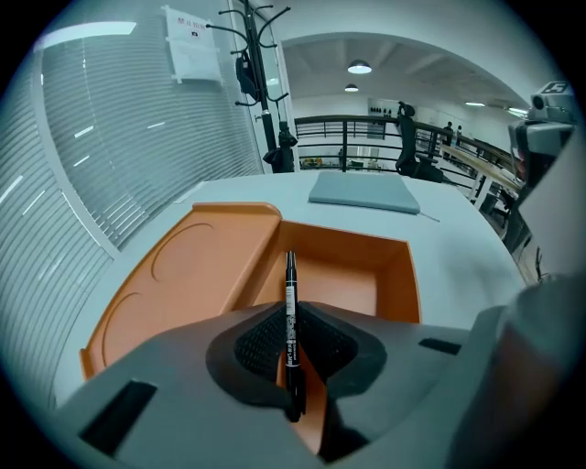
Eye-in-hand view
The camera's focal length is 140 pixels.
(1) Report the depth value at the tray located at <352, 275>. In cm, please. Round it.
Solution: Depth: 15 centimeters.
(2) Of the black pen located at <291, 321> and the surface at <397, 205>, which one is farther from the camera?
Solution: I think the surface at <397, 205>.
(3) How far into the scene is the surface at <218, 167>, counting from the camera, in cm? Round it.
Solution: Estimated at 68 centimeters.
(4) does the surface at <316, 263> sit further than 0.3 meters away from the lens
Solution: no
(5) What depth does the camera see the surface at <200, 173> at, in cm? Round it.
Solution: Looks like 58 centimeters.
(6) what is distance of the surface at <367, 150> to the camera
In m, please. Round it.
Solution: 2.39 meters from the camera.
